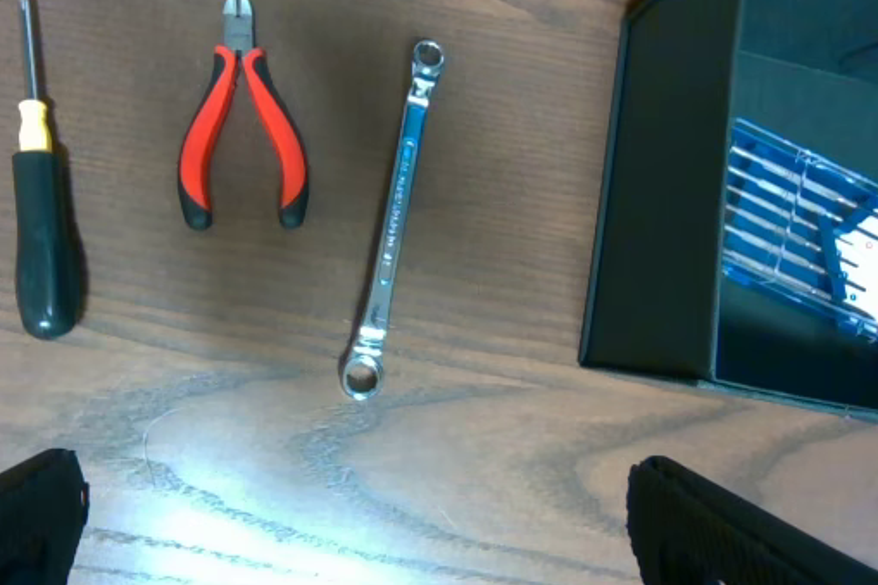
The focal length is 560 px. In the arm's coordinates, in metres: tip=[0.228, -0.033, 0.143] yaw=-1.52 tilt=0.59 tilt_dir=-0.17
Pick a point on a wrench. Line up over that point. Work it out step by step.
Wrench: at (361, 371)
Going straight down, the gripper lands at: (305, 402)
Gap right in the picture ≈ 0.024 m
Gap up in the picture ≈ 0.014 m
Picture right, in the arm's axes = (cos(yaw), sin(yaw)) = (cos(-1.52), sin(-1.52)) = (0.051, -0.999)
Picture up, in the arm's axes = (-sin(yaw), cos(yaw)) = (0.999, 0.051)
Move = gap right × picture right + gap up × picture up = 0.024 × (0.051, -0.999) + 0.014 × (0.999, 0.051) = (0.015, -0.023) m
Goal = tip + move = (0.228, -0.033) + (0.015, -0.023) = (0.243, -0.056) m
Length of the move = √(0.015² + (-0.023)²) = 0.027 m
Lined up to begin with (within 0.02 m)? 0.027 ≥ 0.02, so no
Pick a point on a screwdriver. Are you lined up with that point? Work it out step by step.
Screwdriver: at (47, 270)
Going straight down, the gripper lands at: (305, 402)
Gap right in the picture ≈ -0.103 m
Gap up in the picture ≈ 0.052 m
Picture right, in the arm's axes = (cos(yaw), sin(yaw)) = (cos(-1.52), sin(-1.52)) = (0.051, -0.999)
Picture up, in the arm's axes = (-sin(yaw), cos(yaw)) = (0.999, 0.051)
Move = gap right × picture right + gap up × picture up = -0.103 × (0.051, -0.999) + 0.052 × (0.999, 0.051) = (0.047, 0.106) m
Goal = tip + move = (0.228, -0.033) + (0.047, 0.106) = (0.275, 0.073) m
Length of the move = √(0.047² + 0.106²) = 0.116 m
Lined up (within 0.02 m)? 0.116 ≥ 0.02, so no
